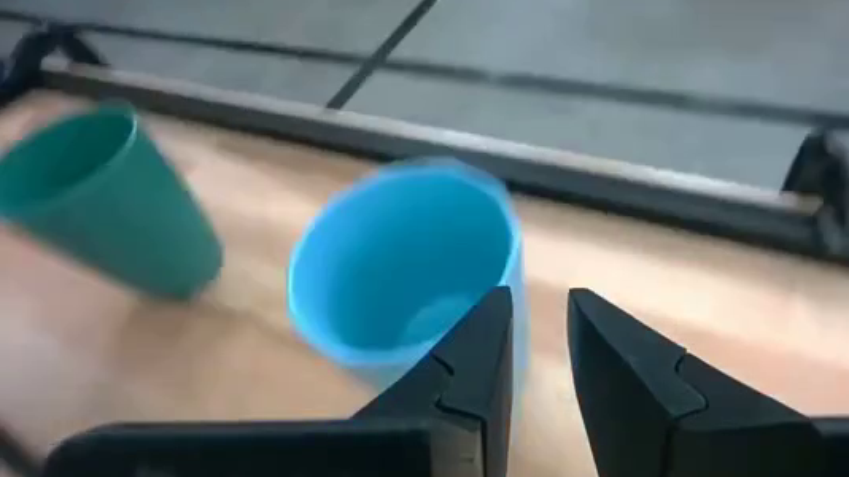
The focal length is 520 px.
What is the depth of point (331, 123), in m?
0.385
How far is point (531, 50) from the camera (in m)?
1.889
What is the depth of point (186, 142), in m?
0.422
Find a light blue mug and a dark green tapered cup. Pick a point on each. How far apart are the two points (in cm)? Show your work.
Light blue mug: at (407, 248), depth: about 24.1 cm
Dark green tapered cup: at (94, 191), depth: about 24.1 cm
Gap across the image: about 15.0 cm
Depth gap = 24.1 - 24.1 = 0.0 cm
Distance = sqrt(gap across the image^2 + depth gap^2) = sqrt(15.0^2 + 0.0^2) = 15.0 cm
